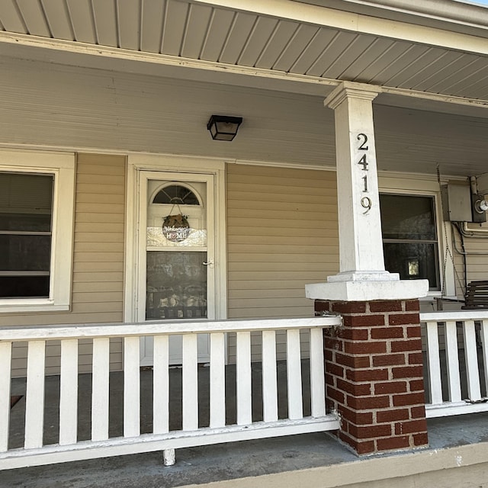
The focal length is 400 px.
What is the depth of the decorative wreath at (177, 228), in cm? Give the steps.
Opposite edges: (177, 214), (177, 242)
True size ~ 29.0 cm
Size in pixels = 242 - 214 = 28 px
Depth = focal length * true size / size in pixels = 400 * 29.0 / 28 = 414.3 cm
